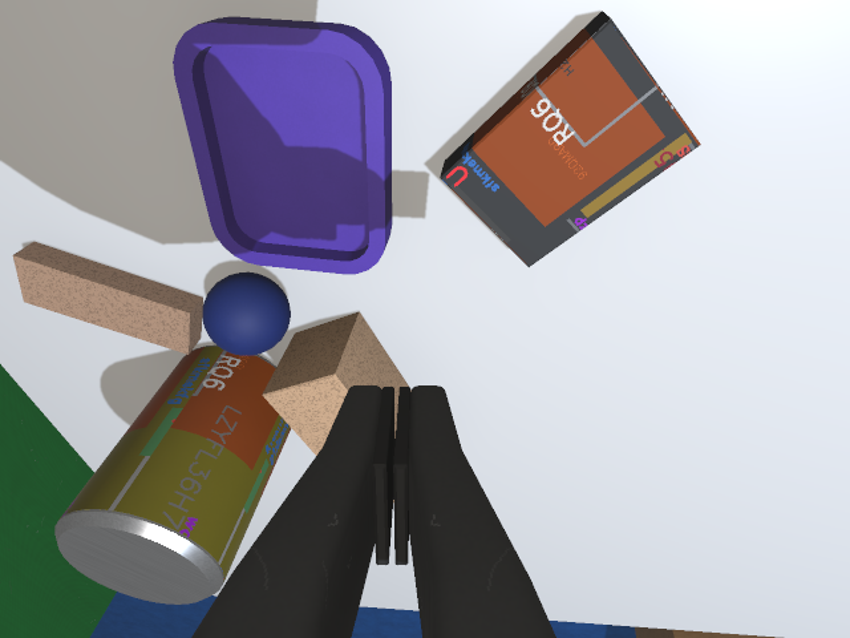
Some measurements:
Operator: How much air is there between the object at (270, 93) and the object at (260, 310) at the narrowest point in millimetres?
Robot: 7 mm
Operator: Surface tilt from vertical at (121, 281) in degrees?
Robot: 0°
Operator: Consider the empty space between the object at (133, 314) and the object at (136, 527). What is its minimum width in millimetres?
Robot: 4 mm
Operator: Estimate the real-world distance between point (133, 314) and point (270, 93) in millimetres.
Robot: 140 mm
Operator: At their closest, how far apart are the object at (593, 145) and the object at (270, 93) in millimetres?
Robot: 22 mm
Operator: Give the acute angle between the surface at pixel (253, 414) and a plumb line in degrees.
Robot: 0°
